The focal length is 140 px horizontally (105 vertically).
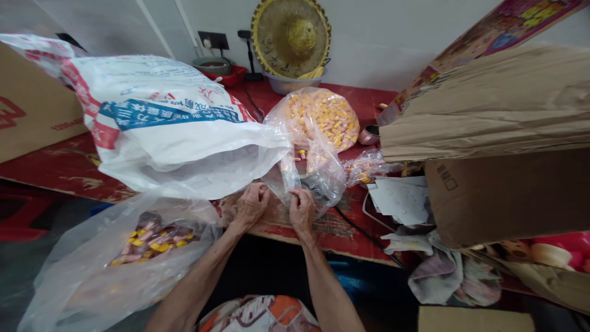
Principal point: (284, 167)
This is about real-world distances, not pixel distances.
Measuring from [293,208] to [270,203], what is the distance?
0.281ft

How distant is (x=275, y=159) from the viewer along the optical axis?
47.3 cm

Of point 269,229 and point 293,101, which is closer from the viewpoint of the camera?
point 269,229

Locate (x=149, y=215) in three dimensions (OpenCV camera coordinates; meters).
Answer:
(-0.404, 0.190, 0.429)

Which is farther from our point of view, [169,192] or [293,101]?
[293,101]

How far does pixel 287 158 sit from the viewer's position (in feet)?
1.595

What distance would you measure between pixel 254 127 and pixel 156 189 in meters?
0.320

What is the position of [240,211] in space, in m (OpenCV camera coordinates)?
(-0.113, 0.150, 0.363)

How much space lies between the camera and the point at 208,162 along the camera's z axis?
0.507 m

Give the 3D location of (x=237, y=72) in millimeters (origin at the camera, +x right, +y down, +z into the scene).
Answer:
(-277, -729, 833)

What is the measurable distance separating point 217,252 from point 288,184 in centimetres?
26.5

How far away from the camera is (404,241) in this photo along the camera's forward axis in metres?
0.329

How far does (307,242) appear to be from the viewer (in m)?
0.325

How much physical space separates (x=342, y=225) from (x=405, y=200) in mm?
192

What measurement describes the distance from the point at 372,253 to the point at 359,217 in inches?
4.39

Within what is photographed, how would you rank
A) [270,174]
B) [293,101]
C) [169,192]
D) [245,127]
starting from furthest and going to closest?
[293,101] > [270,174] > [245,127] > [169,192]

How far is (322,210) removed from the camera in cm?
39.6

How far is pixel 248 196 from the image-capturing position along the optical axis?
14.13 inches

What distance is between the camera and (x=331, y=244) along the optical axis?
0.366 m

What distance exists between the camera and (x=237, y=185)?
0.448 m

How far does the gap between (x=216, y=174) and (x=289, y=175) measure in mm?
242

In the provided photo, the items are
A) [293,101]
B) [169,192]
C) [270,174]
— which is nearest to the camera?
[169,192]

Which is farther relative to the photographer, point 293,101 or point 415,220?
point 293,101
